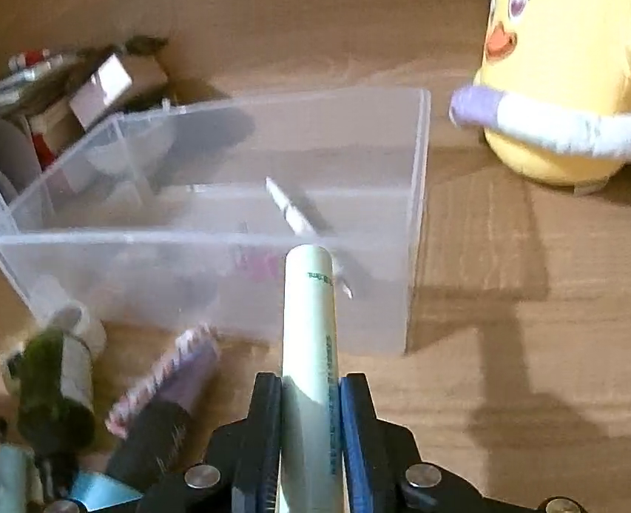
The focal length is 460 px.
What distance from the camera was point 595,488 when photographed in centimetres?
14.2

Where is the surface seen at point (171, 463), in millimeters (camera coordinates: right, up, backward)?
(-60, -86, -171)

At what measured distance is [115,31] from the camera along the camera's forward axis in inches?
15.76

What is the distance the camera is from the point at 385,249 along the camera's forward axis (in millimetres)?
170

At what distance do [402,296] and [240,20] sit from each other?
325 millimetres

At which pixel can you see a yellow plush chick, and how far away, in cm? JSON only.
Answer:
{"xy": [572, 81], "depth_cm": 22.0}

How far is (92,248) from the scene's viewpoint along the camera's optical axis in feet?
0.70

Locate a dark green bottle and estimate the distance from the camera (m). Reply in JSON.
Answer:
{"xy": [51, 385], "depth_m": 0.185}

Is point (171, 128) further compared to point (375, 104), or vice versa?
point (171, 128)

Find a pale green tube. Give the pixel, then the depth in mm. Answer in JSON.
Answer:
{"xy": [309, 377], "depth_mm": 119}

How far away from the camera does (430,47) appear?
14.61 inches

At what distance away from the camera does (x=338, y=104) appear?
0.30 m

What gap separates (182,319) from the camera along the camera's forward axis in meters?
0.24

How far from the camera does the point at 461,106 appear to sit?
0.28 metres

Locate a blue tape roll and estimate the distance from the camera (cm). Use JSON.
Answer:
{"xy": [99, 487], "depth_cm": 14.2}

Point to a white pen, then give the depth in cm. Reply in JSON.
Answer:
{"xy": [295, 214], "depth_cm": 29.8}

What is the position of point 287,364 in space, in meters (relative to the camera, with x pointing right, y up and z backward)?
(-0.008, -0.030, -0.125)

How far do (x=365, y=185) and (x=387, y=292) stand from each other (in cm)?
16.2

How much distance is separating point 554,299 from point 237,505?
209mm

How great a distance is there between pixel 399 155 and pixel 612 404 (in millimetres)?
214

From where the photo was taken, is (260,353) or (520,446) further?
(260,353)

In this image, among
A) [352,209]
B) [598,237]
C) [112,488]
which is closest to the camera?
[112,488]
